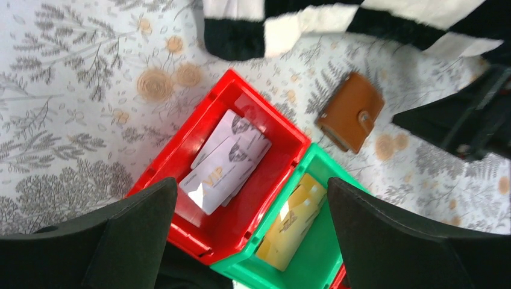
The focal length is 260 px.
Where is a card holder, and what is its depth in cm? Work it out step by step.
Pixel: (346, 120)
Opposite edges: (331, 98), (373, 127)
Apparent size = √((373 − 331)² + (127 − 98)²) = 51 px
Physical size ≈ 8.1 cm
Distance = focal length × physical size ÷ apparent size = 260 × 8.1 ÷ 51 = 41.3 cm
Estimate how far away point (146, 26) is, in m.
0.30
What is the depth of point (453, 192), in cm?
50.5
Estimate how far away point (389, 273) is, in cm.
8.1
